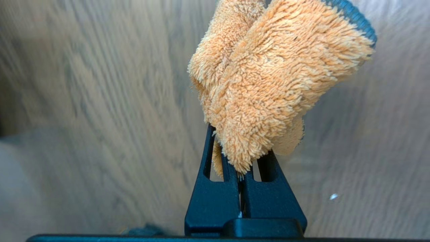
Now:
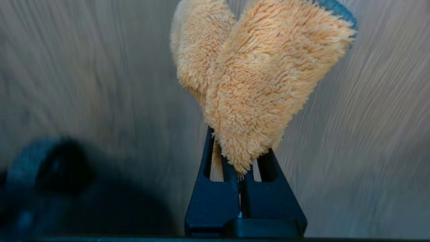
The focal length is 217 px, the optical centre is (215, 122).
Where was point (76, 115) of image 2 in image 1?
[166, 204]
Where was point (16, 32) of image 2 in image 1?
[118, 131]
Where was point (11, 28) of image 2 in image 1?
[114, 128]
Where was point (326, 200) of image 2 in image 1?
out of view
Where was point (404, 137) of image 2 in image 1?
out of view
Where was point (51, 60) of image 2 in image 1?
[146, 155]
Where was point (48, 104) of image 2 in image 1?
[141, 193]
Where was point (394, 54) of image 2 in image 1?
out of view
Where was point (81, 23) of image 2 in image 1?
[177, 122]
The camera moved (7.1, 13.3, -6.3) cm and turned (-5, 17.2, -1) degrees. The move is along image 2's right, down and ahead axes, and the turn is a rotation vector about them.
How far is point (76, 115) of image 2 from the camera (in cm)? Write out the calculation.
In image 1: (166, 204)
Lens distortion: small
Corrected for the turn = (166, 204) rotated by (5, -17.2, 1) degrees = (91, 190)
Shift in y = 190 − 115 = 75 px
Pixels from centre = 190 − 122 = 68 px
Depth = (focal length × move down − pixels from centre × move ahead) ÷ shift = (217 × 13.3 − 68 × (-6.3)) ÷ 75 = (2886.1 − (-428.4)) ÷ 75 = 3314.5 ÷ 75 = 44.2 cm
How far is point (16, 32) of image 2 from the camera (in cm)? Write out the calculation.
In image 1: (118, 131)
Lens distortion: small
Corrected for the turn = (118, 131) rotated by (5, -17.2, 1) degrees = (24, 109)
Shift in y = 109 − 32 = 77 px
Pixels from centre = 109 − 122 = -13 px
Depth = (focal length × move down − pixels from centre × move ahead) ÷ shift = (217 × 13.3 − (-13) × (-6.3)) ÷ 77 = (2886.1 − 81.9) ÷ 77 = 2804.2 ÷ 77 = 36.4 cm
